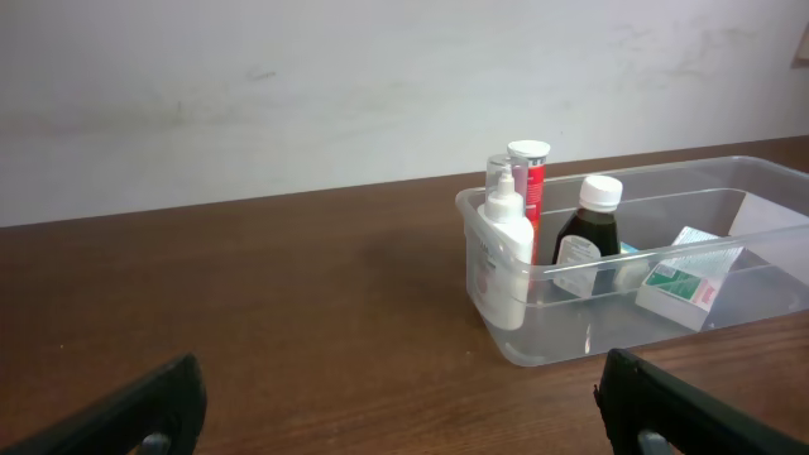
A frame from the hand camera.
1. Left or right: which way must the jaws travel to line up with the small bottle located at x=588, y=242? Use a full sentence.
Aligning the TCP with the small bottle located at x=588, y=242 requires a shift to the right.
2. The small bottle located at x=588, y=242 — how far ahead of the fingertips along the approach axis? Use a full sentence.
Counting only the direction the gripper points, the small bottle located at x=588, y=242 is ahead of the jaw tips by 0.22 m.
